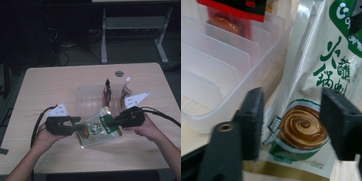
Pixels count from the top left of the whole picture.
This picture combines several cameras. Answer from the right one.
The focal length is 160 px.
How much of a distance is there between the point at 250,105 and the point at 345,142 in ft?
0.159

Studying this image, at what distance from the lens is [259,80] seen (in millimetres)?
249

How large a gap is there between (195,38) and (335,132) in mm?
208

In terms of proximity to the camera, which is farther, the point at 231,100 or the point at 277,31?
the point at 277,31

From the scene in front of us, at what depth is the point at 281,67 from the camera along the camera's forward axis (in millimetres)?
272

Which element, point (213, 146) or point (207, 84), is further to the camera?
point (207, 84)

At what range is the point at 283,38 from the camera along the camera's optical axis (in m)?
0.252

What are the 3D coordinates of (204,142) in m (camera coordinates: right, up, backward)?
(-0.074, -0.059, -0.185)

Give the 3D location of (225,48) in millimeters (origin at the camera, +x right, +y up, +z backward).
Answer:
(-56, 51, -200)

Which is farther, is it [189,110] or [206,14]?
[206,14]

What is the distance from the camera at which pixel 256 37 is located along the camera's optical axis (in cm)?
22.5

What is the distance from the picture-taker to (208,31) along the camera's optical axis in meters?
0.229

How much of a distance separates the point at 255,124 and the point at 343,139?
4.1 centimetres

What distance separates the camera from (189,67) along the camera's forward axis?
0.707 feet

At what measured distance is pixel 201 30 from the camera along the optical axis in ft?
0.768

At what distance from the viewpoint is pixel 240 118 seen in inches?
2.96

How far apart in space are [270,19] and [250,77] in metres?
0.110
